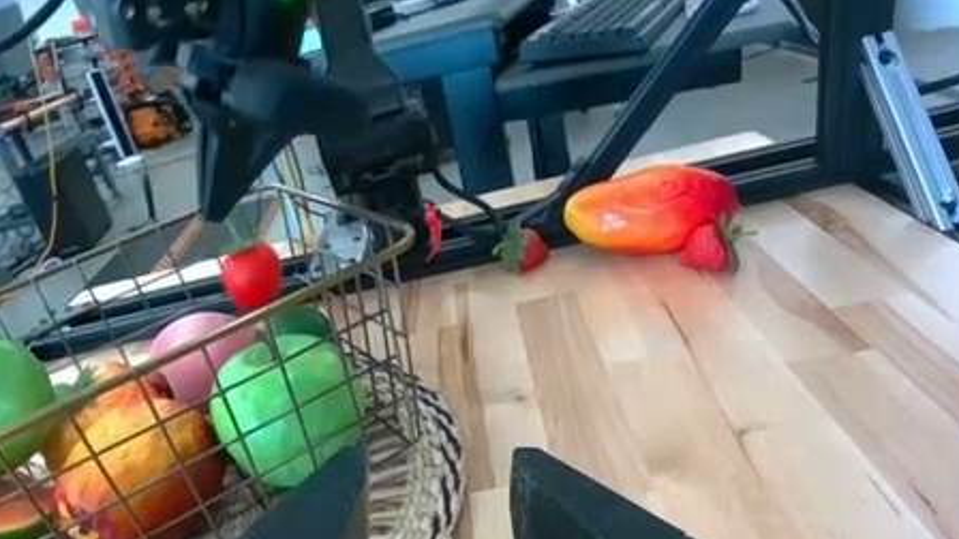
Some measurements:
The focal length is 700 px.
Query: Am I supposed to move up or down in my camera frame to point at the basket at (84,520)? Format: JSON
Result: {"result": "down"}
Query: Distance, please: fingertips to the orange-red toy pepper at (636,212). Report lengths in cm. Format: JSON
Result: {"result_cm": 44.7}
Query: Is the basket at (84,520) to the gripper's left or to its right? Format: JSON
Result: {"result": "left"}
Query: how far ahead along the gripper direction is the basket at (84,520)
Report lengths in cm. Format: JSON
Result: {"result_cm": 18.2}
